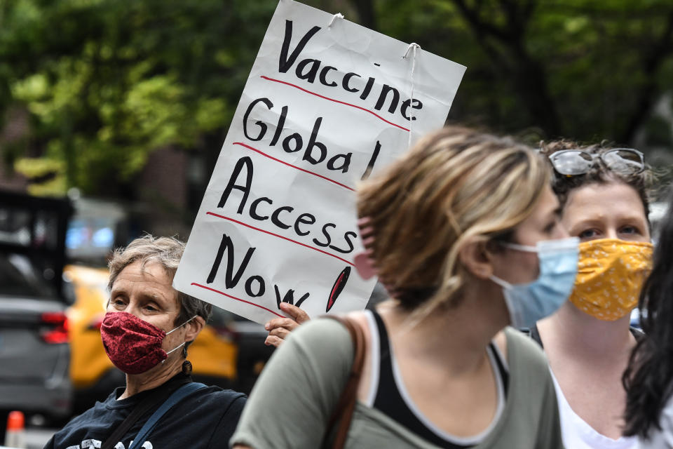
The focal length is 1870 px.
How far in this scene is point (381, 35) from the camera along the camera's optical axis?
20.9 feet

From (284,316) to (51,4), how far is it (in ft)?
60.7

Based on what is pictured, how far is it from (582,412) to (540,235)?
158cm

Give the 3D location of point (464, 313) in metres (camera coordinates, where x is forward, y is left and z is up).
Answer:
(3.89, -0.27, -0.18)

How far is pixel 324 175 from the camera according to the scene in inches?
251

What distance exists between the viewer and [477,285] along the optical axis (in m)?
3.90

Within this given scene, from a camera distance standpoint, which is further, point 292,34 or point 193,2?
point 193,2

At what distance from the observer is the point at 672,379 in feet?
13.3

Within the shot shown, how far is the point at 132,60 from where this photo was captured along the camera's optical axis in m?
27.6

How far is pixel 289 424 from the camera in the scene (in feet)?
11.7

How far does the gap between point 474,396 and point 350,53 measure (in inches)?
107

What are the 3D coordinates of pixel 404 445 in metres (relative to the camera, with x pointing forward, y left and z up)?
(3.60, -0.13, -0.43)

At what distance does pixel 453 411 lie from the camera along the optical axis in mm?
3785

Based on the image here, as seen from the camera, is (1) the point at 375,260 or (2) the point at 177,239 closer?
(1) the point at 375,260

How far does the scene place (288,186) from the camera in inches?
250

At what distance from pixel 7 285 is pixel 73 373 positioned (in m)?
2.29

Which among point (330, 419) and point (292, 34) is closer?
point (330, 419)

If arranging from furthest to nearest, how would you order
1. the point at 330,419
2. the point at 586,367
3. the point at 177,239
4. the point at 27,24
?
the point at 27,24
the point at 177,239
the point at 586,367
the point at 330,419

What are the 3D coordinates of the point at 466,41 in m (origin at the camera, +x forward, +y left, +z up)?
(26.16, -1.82, 2.55)

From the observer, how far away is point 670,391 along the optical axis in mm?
4020

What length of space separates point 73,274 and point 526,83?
6441mm

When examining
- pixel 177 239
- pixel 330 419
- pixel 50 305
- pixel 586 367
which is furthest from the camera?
pixel 50 305

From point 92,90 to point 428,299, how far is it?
81.8 ft
